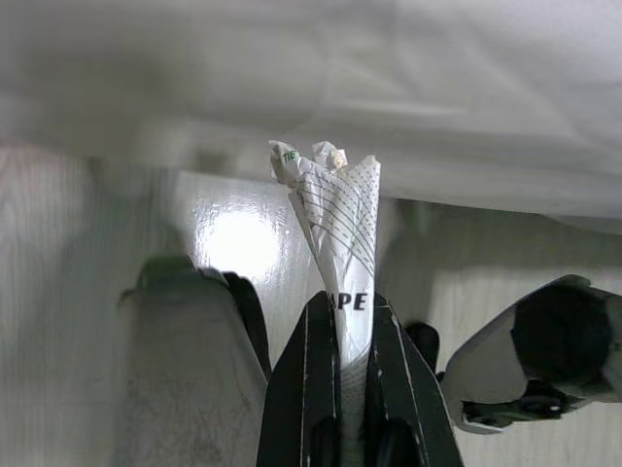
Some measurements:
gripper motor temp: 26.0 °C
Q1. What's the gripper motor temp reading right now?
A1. 26.0 °C

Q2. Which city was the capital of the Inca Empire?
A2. Cusco was the capital of the Inca Empire.

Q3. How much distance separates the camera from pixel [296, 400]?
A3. 69 mm

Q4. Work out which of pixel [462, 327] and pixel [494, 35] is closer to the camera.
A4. pixel [494, 35]

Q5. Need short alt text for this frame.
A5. A black gripper holds a crumpled, printed white wrapper above a pale, shiny surface.

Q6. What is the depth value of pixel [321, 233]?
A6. 81 mm

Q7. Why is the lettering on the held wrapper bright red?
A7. It isn't red; the large lettering on the wrapper is black.

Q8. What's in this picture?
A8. A wrist-view shot of black gripper fingers pinching a crumpled white wrapper with print on it, with a glare spot on the pale surface below and a whitish sheet-like surface across the top.

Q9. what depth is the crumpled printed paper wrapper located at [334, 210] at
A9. 81 mm

